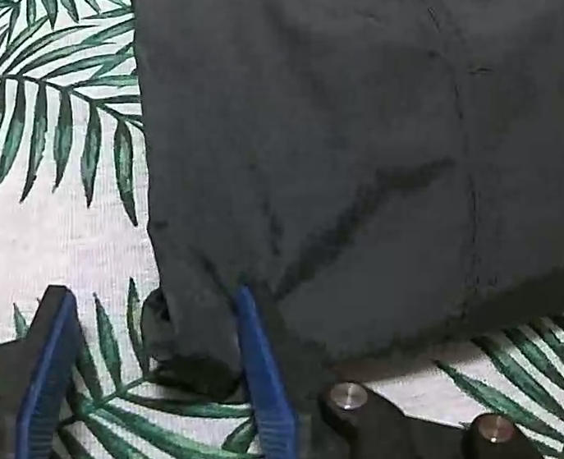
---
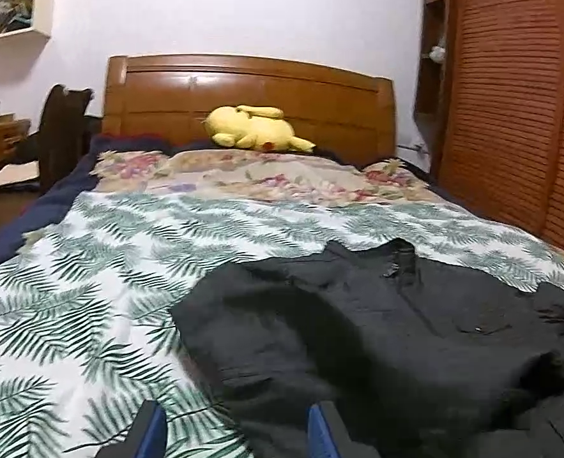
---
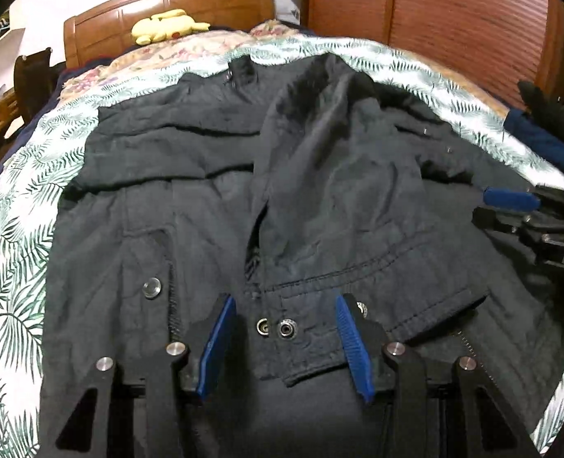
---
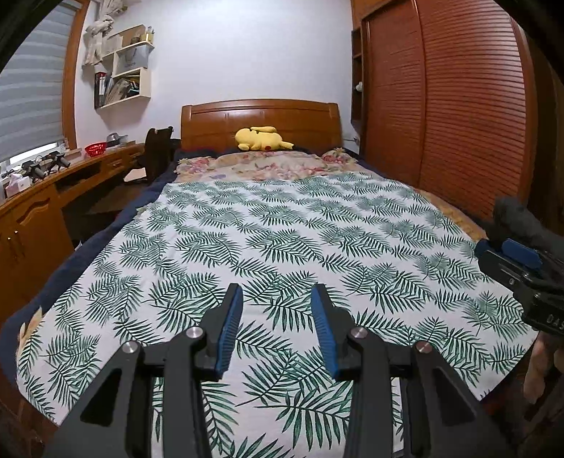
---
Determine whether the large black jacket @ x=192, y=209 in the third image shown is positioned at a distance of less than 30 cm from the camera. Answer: Yes
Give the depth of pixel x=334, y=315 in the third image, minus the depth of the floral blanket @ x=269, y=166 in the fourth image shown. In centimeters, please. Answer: -136.7
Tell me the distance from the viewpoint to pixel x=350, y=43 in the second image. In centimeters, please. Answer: 193.5
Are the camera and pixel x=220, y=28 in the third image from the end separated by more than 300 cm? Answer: No
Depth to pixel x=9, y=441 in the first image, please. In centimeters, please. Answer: 6.3
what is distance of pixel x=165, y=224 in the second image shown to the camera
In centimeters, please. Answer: 77.8
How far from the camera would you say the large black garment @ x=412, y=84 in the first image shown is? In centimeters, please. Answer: 13.9
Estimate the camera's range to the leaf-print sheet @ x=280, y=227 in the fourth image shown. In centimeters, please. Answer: 67.1
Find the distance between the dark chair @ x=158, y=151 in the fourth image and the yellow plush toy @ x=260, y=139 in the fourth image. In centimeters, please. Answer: 78.5
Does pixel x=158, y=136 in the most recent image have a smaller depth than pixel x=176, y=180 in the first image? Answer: No
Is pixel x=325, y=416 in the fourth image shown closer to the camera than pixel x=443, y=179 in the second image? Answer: Yes
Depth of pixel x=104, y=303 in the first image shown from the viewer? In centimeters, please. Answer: 12.7
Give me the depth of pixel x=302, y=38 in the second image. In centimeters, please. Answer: 188.4
